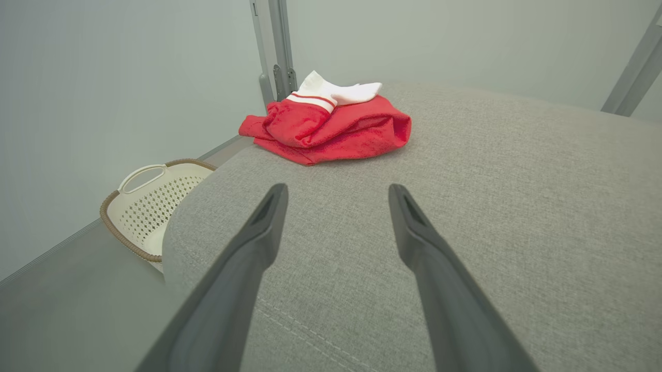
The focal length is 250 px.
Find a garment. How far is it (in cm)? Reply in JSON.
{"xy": [336, 129], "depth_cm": 24.9}
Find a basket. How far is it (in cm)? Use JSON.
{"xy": [150, 201], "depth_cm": 55.0}
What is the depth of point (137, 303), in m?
0.423
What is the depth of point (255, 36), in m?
0.746
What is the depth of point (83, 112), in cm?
47.1
